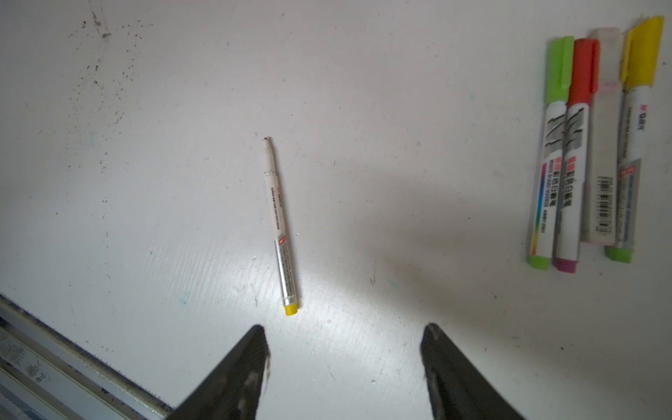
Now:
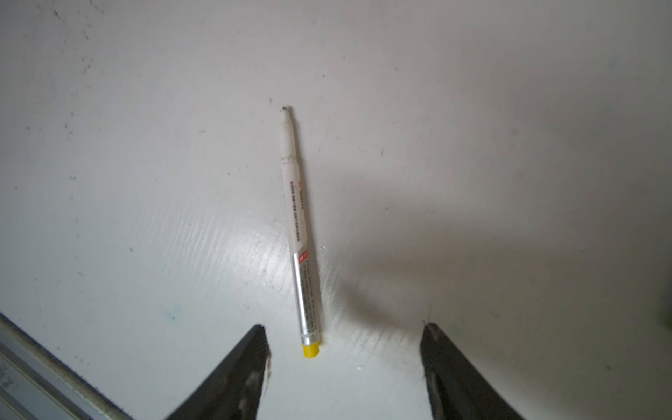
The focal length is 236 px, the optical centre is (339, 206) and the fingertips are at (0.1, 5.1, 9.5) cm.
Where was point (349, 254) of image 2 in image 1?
[316, 236]
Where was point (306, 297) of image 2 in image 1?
[285, 269]
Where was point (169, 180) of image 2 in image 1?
[181, 196]
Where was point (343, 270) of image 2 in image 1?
[312, 248]
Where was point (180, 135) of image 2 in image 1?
[189, 163]
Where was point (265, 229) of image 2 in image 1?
[254, 225]
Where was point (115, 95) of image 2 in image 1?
[140, 137]
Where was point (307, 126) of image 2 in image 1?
[282, 149]
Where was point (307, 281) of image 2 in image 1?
[285, 258]
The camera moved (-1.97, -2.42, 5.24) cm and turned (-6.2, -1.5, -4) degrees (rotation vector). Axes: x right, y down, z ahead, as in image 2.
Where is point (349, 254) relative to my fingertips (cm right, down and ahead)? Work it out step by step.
Same point in image 1: (316, 236)
Lens distortion: small
Without the rotation = (316, 236) rotated by (6.2, 1.5, 4) degrees = (321, 209)
Shift in y = 209 - 254 = -45 px
Pixels from centre = 209 - 206 = 3 px
Depth = (focal length * move down - pixels from centre * move ahead) / shift = (236 * (-2.42) - 3 * 5.24) / (-45) = (-571.12 - 15.72) / (-45) = -586.84 / (-45) = 13.0 cm
Right of the camera ≈ 0.6 cm
Down from the camera ≈ 2.5 cm
From the fingertips = (right, down, depth) - fingertips = (0.6, 2.5, 13.0) - (0.1, 5.1, 9.5) = (0.5, -2.6, 3.5) cm
Would closing now pinch that exact spot? no
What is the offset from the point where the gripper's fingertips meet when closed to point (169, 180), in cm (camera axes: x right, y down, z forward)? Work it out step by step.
Same point in image 1: (181, 196)
Lens distortion: small
Without the rotation = (181, 196) rotated by (6.2, 1.5, 4) degrees = (190, 160)
Shift in x = 190 - 169 = 21 px
Pixels from centre = 190 - 339 = -149 px
Depth = (focal length * move right - pixels from centre * move ahead) / shift = (236 * (-1.97) - (-149) * 5.24) / 21 = (-464.92 - (-780.76)) / 21 = 315.84 / 21 = 15.0 cm
Right of the camera = (x - centre x) * depth / focal length = (169 - 339) * 15.0 / 236 = -10.8 cm
Down from the camera = (y - centre y) * depth / focal length = (180 - 206) * 15.0 / 236 = -1.7 cm
From the fingertips = (right, down, depth) - fingertips = (-10.8, -1.7, 15.0) - (0.1, 5.1, 9.5) = (-10.9, -6.8, 5.5) cm
Would closing now pinch that exact spot? no
